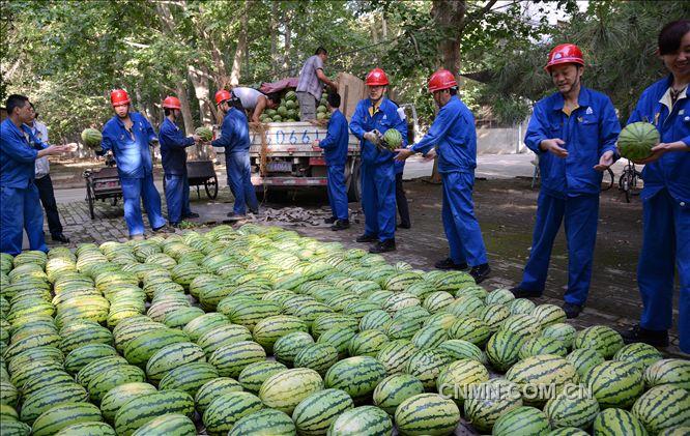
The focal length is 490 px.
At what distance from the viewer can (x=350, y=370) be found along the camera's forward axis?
285 centimetres

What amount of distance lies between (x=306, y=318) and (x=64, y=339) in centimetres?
165

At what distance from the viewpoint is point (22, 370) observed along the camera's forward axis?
293cm

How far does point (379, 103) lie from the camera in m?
6.85

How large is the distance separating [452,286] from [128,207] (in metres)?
5.30

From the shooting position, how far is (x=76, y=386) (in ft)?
9.09

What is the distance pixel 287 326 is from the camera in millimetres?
3506

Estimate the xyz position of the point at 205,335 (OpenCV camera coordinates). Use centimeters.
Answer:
(-94, 79, 333)

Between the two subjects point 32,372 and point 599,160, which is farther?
point 599,160

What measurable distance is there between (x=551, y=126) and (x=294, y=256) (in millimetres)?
2780

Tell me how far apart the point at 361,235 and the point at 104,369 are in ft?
16.7

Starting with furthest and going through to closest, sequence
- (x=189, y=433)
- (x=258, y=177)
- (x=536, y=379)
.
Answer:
(x=258, y=177) → (x=536, y=379) → (x=189, y=433)

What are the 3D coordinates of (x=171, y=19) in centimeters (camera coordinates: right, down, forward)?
(-649, -744, 1850)

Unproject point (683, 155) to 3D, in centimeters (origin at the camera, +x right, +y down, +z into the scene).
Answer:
(223, -41, 326)

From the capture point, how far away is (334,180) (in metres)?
8.36

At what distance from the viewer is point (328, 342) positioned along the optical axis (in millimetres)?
3312

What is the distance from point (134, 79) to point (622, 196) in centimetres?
1875

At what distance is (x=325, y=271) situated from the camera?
4695 mm

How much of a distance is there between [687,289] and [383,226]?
3809mm

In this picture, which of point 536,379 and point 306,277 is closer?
point 536,379

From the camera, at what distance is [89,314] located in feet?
12.3

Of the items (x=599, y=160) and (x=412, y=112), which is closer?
(x=599, y=160)

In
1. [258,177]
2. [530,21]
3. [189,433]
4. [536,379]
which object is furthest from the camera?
[530,21]
